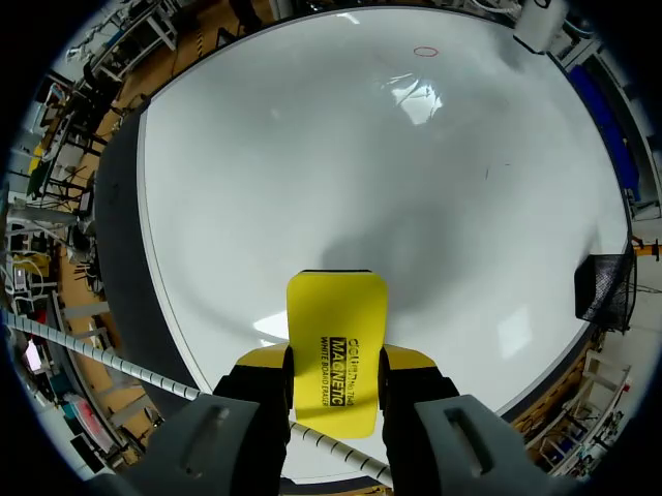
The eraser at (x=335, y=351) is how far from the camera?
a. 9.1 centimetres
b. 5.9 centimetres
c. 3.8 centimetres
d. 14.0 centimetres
a.
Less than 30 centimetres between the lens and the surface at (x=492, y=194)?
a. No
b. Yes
b.
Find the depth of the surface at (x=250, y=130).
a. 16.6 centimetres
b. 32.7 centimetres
a.
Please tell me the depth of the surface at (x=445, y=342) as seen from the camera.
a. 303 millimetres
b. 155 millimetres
b.
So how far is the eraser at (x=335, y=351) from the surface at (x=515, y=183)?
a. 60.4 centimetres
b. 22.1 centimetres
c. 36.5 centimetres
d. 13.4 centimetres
b.
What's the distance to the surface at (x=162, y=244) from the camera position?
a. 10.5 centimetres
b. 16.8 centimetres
b.
